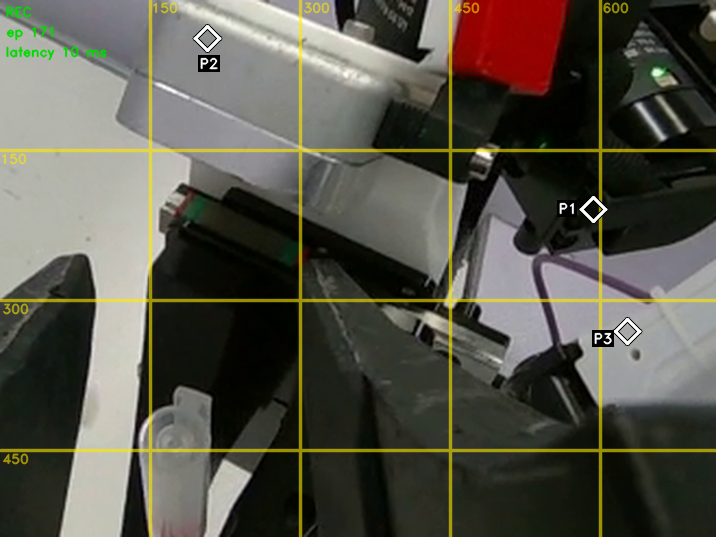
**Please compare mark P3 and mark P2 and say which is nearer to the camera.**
mark P2

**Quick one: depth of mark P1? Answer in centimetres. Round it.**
26 centimetres

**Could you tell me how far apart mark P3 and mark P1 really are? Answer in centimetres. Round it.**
30 centimetres

